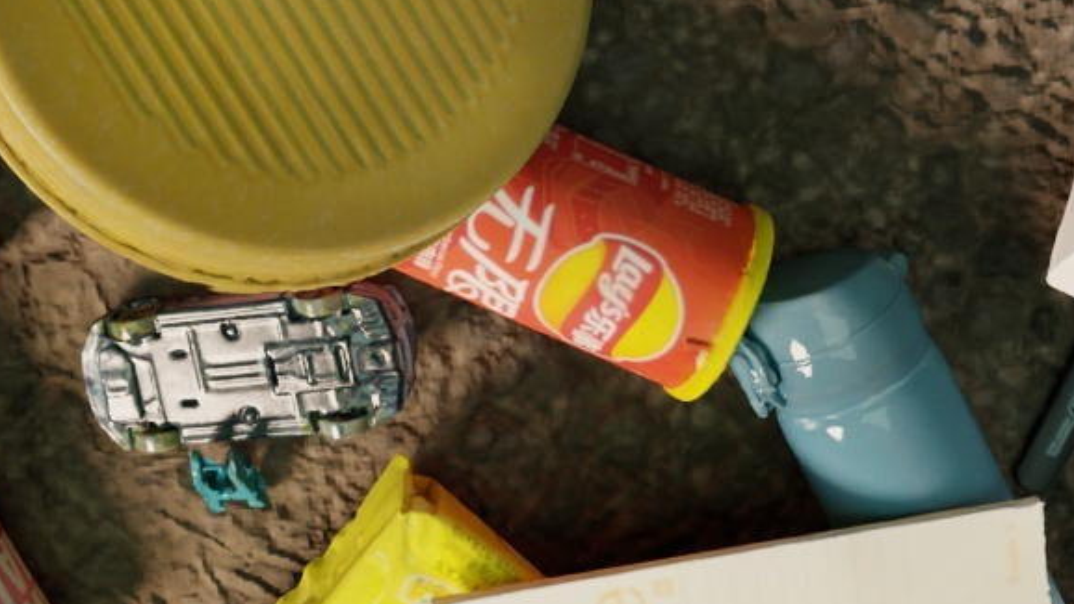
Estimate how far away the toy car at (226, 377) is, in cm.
60.8
